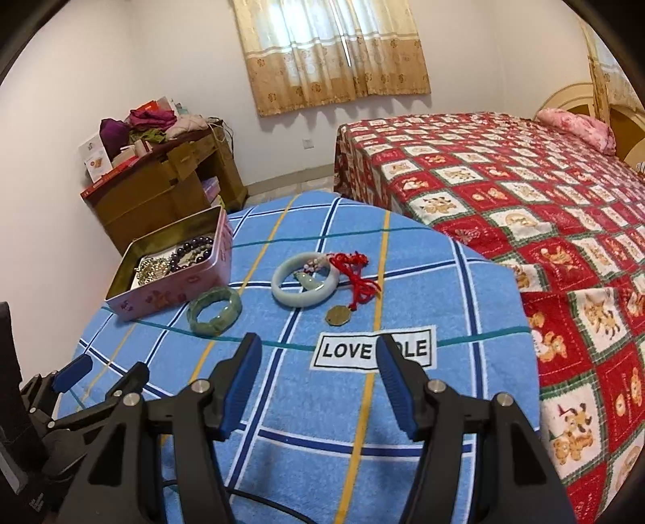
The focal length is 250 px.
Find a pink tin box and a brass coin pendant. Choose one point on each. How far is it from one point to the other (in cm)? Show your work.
Pink tin box: pixel (182, 284), depth ≈ 27.2 cm
Brass coin pendant: pixel (338, 315), depth ≈ 22.1 cm
Gap in the image plane ≈ 18.5 cm
Depth gap = 27.2 - 22.1 = 5.1 cm
Total distance = √(gap in the image plane² + depth gap²) = √(18.5² + 5.1²) = 19.2 cm
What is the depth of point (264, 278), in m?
0.286
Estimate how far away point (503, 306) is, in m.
0.150
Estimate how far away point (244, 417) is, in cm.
16.6
